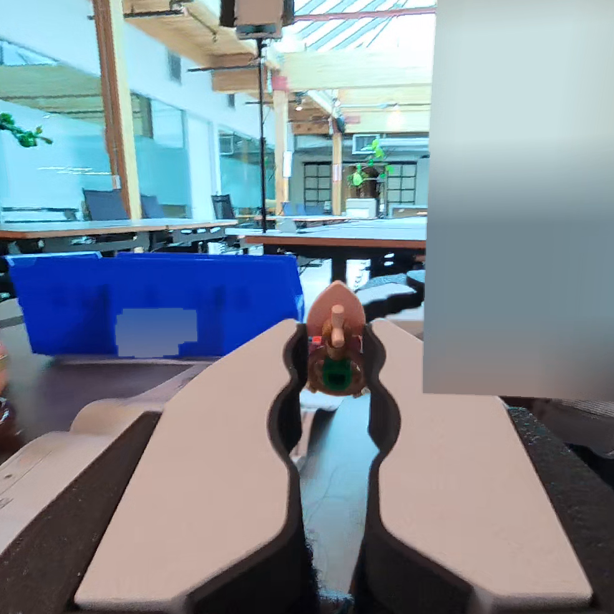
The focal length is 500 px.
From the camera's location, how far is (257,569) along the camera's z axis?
0.07 metres

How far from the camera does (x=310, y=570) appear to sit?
0.687 feet

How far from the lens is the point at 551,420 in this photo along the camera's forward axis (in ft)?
1.09

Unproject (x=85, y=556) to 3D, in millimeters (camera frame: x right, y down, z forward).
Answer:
(-30, 35, 67)

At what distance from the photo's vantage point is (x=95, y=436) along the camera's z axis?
349mm

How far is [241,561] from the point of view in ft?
0.21

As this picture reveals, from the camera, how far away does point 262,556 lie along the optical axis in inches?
2.59

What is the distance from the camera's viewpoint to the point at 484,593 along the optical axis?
59 mm

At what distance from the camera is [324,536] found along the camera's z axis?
23.9 centimetres

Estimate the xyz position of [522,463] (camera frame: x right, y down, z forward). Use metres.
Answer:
(0.036, 0.026, 0.078)

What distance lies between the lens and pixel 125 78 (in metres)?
4.80
